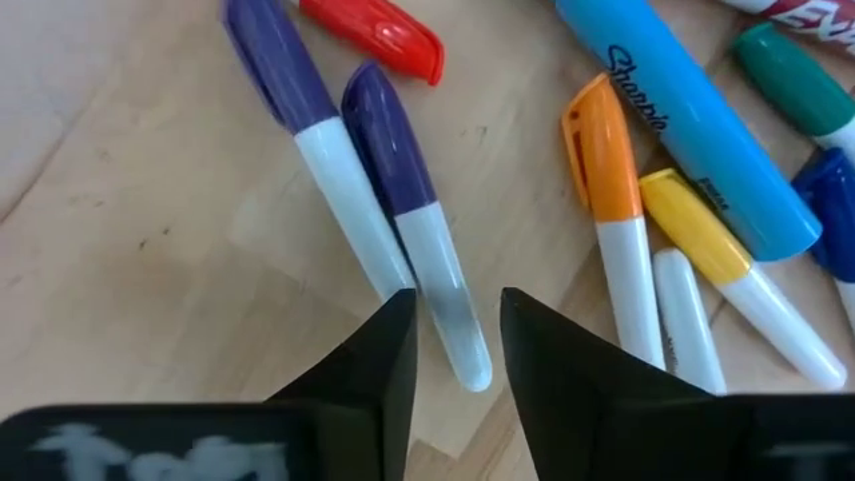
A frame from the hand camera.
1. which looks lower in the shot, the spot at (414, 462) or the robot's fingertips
the spot at (414, 462)
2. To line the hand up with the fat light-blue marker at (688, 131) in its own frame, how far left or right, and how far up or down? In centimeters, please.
right 5.6 centimeters, up 4.3 centimeters
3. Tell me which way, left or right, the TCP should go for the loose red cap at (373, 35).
left
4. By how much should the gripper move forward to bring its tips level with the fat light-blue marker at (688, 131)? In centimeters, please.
~1.7 centimeters
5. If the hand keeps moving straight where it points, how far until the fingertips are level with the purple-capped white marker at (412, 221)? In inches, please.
~0.3 inches
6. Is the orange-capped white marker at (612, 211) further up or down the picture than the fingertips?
up
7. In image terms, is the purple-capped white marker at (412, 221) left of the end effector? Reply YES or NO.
YES
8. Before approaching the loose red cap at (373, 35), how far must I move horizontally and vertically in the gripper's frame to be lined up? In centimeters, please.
left 2.4 centimeters, up 6.5 centimeters
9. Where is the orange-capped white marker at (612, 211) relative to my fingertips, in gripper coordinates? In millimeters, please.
right 38 millimeters, up 23 millimeters, forward 13 millimeters
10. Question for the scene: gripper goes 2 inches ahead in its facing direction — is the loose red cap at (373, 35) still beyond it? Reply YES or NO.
NO
